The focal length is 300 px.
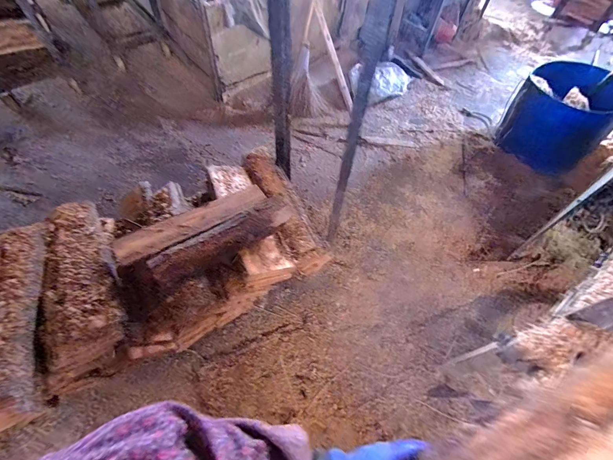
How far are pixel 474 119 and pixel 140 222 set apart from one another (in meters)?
2.285

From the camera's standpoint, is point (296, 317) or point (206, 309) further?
point (296, 317)

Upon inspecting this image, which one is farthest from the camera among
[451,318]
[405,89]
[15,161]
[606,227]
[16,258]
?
[405,89]

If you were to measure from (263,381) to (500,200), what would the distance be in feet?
5.331

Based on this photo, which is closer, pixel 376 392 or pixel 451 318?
pixel 376 392

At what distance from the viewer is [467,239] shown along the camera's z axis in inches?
63.63

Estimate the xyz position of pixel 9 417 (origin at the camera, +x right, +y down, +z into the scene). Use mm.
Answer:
(-698, 440, 708)

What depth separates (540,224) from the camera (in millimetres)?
1630

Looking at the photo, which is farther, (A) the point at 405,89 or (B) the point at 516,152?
(A) the point at 405,89

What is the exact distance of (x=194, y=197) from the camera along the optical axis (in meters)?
1.186

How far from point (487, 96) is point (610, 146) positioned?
2.846 feet

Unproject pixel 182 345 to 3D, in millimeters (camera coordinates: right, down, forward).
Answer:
(-406, 376, 983)

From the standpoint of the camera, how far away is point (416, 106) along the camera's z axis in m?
2.232

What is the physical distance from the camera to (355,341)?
1291 millimetres

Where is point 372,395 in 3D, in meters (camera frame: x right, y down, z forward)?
(0.260, 0.655, 1.192)

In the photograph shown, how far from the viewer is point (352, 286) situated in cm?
143.4

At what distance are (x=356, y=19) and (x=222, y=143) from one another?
5.012ft

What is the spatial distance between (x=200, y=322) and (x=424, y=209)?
1.307 meters

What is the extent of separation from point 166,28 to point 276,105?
6.095 feet

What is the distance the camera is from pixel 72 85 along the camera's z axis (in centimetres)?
182.3

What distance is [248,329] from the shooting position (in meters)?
1.278

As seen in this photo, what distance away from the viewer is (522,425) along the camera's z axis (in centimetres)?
30.5

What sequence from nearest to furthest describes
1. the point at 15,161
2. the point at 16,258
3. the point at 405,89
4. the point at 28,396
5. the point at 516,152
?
1. the point at 28,396
2. the point at 16,258
3. the point at 15,161
4. the point at 516,152
5. the point at 405,89
